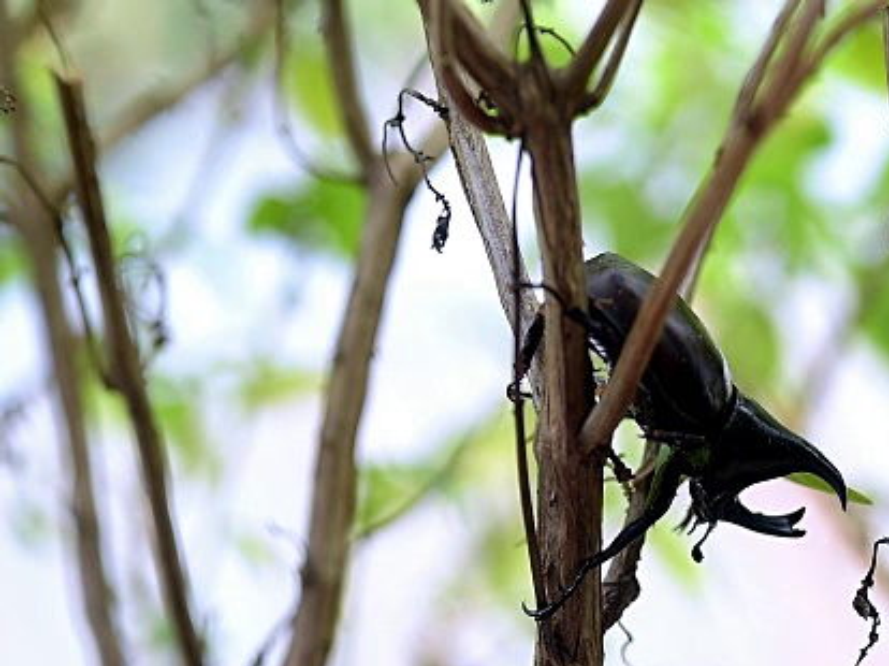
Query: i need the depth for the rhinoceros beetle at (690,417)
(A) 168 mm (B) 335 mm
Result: B
